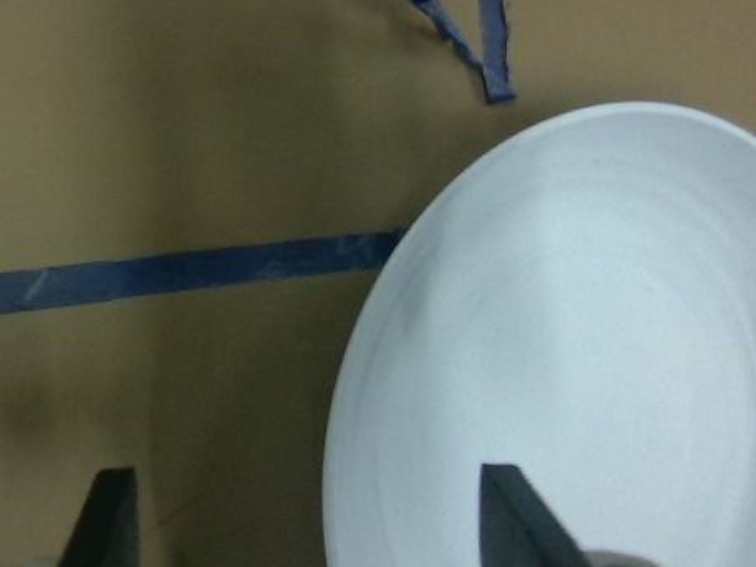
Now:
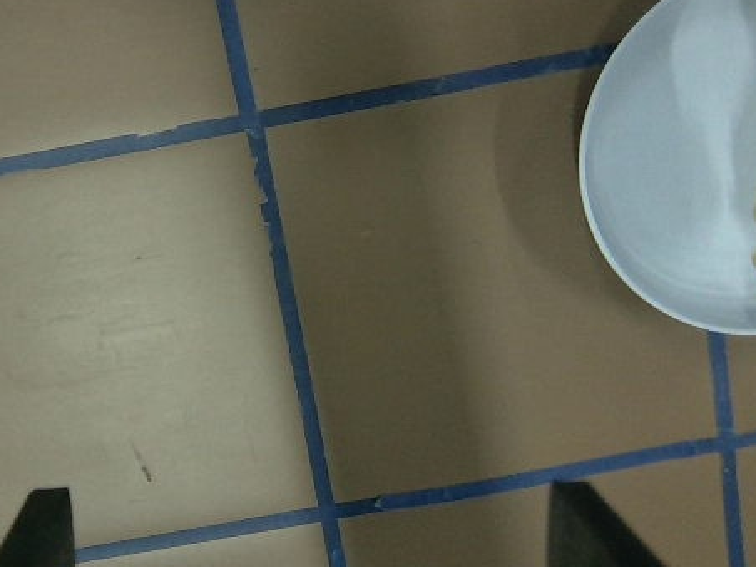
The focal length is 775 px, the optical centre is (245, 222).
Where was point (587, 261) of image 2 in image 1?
out of view
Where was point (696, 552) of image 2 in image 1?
out of view
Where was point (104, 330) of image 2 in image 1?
out of view
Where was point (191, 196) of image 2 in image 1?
out of view
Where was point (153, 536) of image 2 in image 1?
out of view
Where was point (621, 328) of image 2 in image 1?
out of view
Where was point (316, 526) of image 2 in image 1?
out of view
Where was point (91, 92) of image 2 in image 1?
out of view
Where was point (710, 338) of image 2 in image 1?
out of view
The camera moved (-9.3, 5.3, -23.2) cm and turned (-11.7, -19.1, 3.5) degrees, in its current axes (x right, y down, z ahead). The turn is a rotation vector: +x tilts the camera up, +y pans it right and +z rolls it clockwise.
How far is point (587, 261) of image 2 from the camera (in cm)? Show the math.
Match in image 1: out of view, so can't triangulate
Depth by eye ≈ 44.3 cm
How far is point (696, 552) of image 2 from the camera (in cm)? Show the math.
Match in image 1: out of view, so can't triangulate
Depth by eye ≈ 47.4 cm
